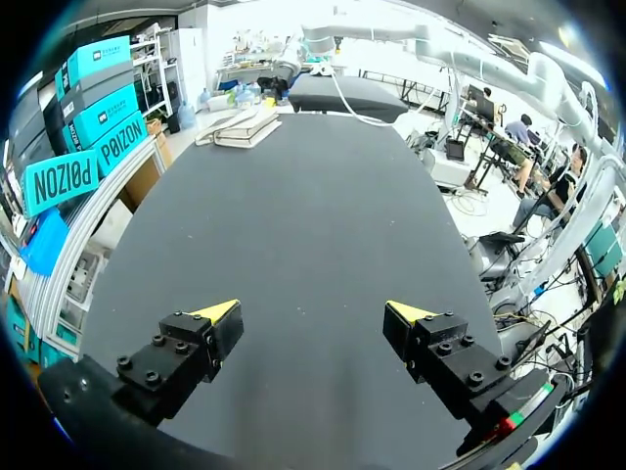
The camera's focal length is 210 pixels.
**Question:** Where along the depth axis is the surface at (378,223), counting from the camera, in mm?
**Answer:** It's roughly 342mm from the lens.

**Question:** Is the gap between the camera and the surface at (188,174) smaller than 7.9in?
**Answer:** Nope.

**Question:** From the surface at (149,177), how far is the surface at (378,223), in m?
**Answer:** About 1.124m.

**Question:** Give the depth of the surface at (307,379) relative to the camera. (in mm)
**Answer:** 188mm, roughly.

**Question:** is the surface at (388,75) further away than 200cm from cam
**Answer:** Yep.

